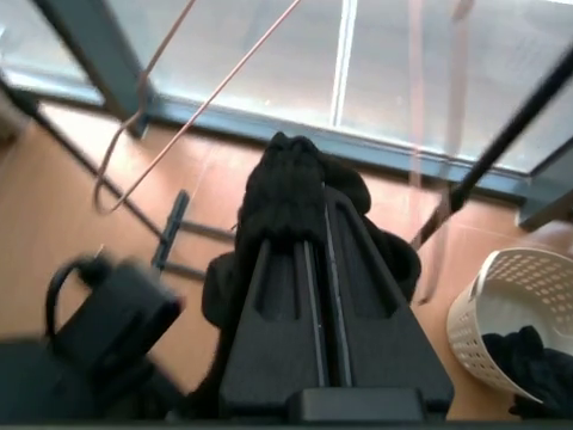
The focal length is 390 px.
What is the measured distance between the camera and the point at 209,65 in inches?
54.62

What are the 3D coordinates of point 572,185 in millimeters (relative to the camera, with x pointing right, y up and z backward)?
(847, 87, -1142)

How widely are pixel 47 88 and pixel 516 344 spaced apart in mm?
1962

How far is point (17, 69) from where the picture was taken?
1.56 meters

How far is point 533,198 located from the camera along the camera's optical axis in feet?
4.44

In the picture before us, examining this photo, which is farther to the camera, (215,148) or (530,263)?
(215,148)

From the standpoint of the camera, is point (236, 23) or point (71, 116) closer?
point (236, 23)

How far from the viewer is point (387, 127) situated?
1444 millimetres

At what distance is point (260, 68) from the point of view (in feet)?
4.38

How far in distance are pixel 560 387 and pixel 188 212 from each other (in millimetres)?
1234

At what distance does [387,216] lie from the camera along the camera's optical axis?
1.42 metres

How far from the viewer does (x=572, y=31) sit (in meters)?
0.91

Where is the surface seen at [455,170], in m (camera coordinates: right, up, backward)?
(0.639, 0.169, -1.464)

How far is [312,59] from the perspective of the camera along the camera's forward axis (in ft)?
4.05

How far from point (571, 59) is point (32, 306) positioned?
158.0 centimetres

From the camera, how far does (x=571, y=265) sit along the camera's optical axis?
1.05 m

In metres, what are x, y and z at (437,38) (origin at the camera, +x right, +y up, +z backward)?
(0.408, 0.476, -1.043)

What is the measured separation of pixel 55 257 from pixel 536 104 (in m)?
1.52

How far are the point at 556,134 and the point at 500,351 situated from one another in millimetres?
714

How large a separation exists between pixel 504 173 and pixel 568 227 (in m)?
0.30
